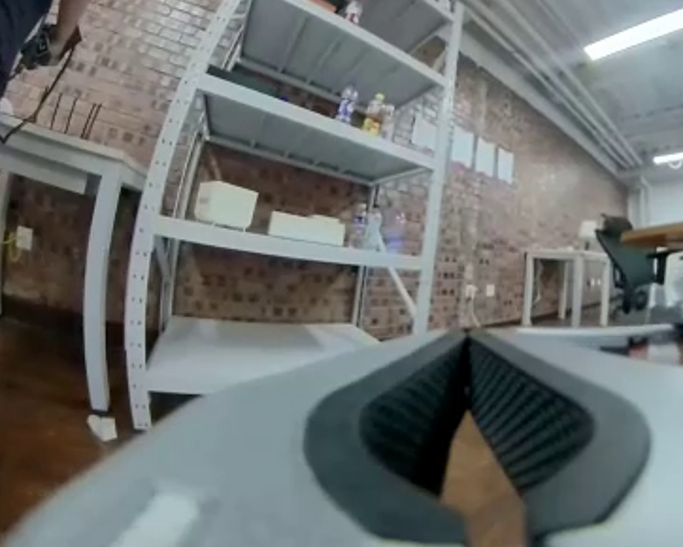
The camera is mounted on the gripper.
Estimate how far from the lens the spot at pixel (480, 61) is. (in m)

1.737

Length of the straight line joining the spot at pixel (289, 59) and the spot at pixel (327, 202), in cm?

74.7

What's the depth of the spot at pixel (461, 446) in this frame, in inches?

34.1

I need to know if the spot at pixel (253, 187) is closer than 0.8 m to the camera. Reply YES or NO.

NO

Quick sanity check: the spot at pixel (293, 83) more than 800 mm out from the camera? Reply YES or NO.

YES

